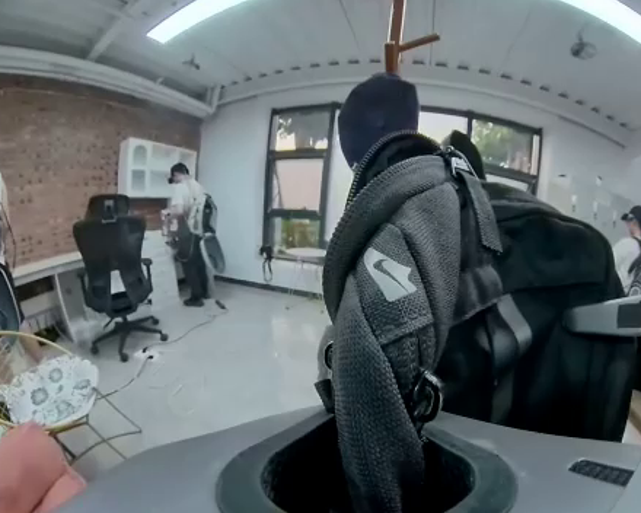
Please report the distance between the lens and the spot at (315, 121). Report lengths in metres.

2.81

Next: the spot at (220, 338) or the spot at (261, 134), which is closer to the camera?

spot at (220, 338)

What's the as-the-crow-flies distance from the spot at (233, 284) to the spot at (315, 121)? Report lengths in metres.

2.50

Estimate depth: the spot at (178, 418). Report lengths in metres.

0.91

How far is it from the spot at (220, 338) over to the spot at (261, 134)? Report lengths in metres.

2.65

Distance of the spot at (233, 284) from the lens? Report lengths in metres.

3.17

